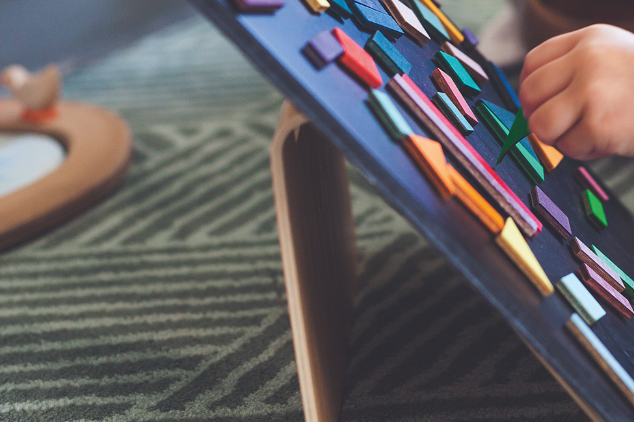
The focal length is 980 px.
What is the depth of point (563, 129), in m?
0.454
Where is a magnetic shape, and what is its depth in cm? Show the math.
Location: (463, 152)
Edges: (393, 77), (537, 233)
Size in pixels = sqrt((537 - 393)**2 + (233 - 77)**2) = 212 px
Real size ~ 9.8 cm
Depth = focal length * real size / size in pixels = 980 * 9.8 / 212 = 45.3 cm
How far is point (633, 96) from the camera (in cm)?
45.3
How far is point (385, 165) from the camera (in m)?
0.401
